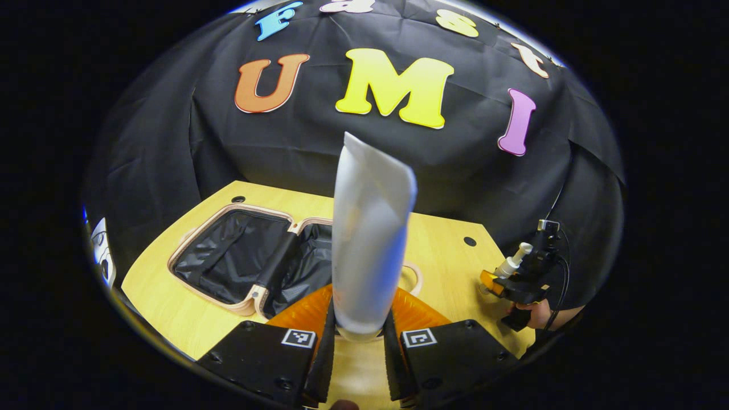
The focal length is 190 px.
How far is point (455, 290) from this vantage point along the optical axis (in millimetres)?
348

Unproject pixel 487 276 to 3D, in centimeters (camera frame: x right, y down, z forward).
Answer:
(29.0, 18.5, 32.2)

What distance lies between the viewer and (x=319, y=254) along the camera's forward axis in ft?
1.241

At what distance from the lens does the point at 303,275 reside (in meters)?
0.319

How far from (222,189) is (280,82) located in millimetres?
496

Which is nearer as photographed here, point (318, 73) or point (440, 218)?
point (318, 73)

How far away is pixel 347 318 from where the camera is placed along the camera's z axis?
8.5cm

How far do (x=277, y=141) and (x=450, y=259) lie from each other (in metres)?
0.696

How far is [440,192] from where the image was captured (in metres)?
0.594

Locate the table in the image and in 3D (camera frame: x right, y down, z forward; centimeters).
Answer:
(444, 267), at (21.3, 18.2, 41.7)

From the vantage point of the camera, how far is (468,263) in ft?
1.434

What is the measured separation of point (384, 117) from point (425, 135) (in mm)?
136

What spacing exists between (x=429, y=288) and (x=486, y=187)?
47.8 cm

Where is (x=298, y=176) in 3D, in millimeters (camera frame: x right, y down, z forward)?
(-233, -122, 606)

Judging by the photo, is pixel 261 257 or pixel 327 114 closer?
pixel 261 257

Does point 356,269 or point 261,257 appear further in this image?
point 261,257

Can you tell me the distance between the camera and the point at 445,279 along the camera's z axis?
38.2cm

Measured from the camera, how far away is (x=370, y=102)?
1.474 feet
